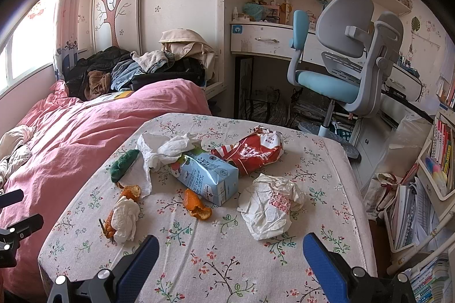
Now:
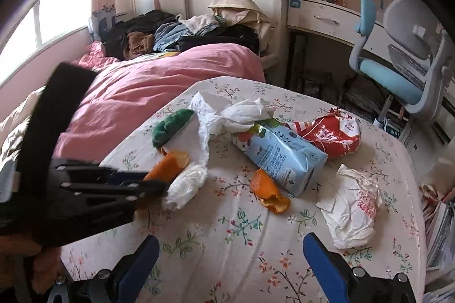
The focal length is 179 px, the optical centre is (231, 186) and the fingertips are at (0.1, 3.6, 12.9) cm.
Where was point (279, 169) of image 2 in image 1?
[201, 186]
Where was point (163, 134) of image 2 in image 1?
[117, 172]
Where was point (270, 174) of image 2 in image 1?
[196, 191]
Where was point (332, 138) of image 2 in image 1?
[254, 153]
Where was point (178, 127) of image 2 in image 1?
[129, 164]
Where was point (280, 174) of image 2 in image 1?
[202, 190]
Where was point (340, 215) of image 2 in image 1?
[254, 213]
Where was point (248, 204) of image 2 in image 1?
[182, 217]
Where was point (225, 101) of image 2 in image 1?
[164, 139]
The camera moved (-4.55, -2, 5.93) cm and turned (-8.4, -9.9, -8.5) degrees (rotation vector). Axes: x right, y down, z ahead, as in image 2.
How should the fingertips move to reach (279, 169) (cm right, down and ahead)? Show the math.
In image 1: (201, 186)
Lens distortion: small
With the camera's turn undone = (201, 186) rotated by (8.4, 9.9, 8.5) degrees = (234, 158)
Shift in x = 234 - 279 = -45 px
Pixels from centre = 234 - 231 = 3 px
Depth = (focal length * move right - pixels from centre * move ahead) / shift = (179 * (-4.55) - 3 * 5.93) / (-45) = (-814.45 - 17.79) / (-45) = -832.24 / (-45) = 18.5 cm
Right of the camera ≈ 5.1 cm
Down from the camera ≈ -1.9 cm
Offset = (right, down, depth) - fingertips = (5.1, -1.9, 18.5) - (0.1, 3.6, 12.9) = (5.0, -5.5, 5.6) cm
Would the fingertips close on that exact spot? no
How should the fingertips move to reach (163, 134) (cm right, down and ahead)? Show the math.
In image 1: (117, 172)
Lens distortion: too large to triangulate
Estimated depth ≈ 20.5 cm
Right of the camera ≈ -8.5 cm
Down from the camera ≈ -6.6 cm
Offset = (right, down, depth) - fingertips = (-8.5, -6.6, 20.5) - (0.1, 3.6, 12.9) = (-8.6, -10.2, 7.6) cm
Would the fingertips close on that exact spot? no
